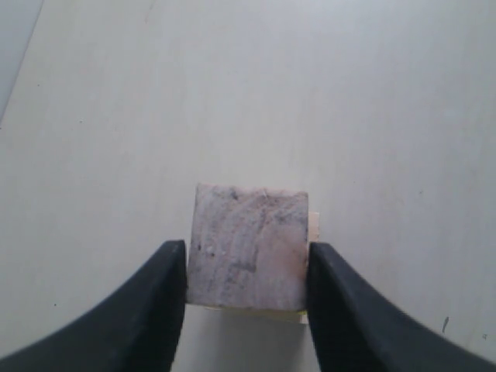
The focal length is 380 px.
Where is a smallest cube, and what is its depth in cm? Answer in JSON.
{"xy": [249, 252], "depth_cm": 10.6}
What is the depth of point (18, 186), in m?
0.411
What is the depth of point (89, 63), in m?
0.444
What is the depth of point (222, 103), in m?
0.411
